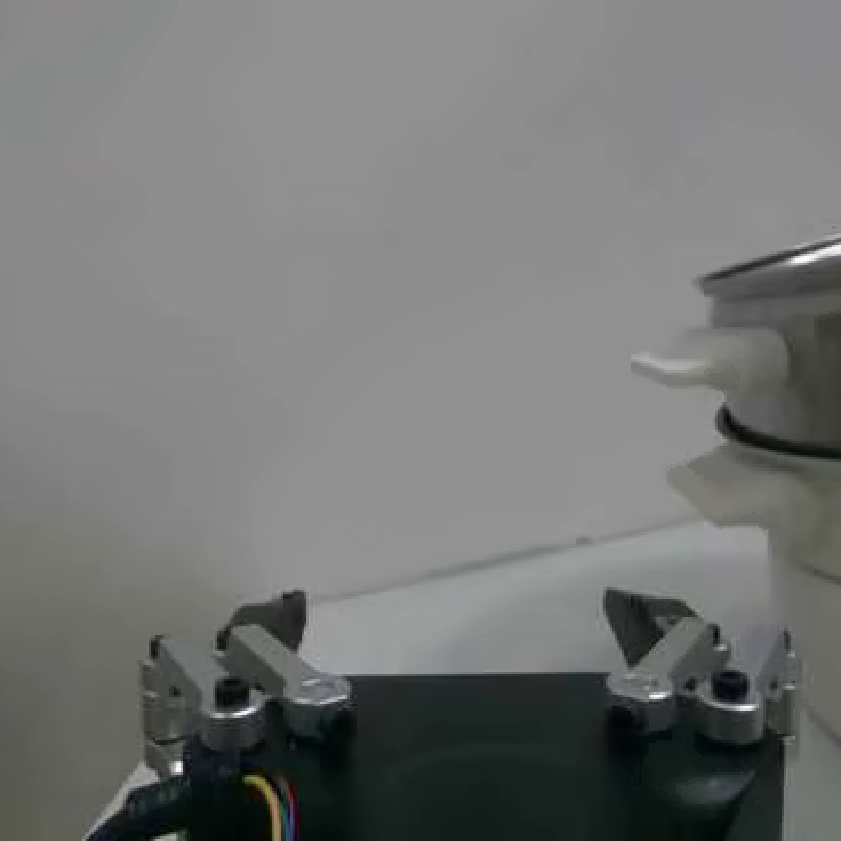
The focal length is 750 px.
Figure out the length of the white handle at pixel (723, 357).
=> 7.0 centimeters
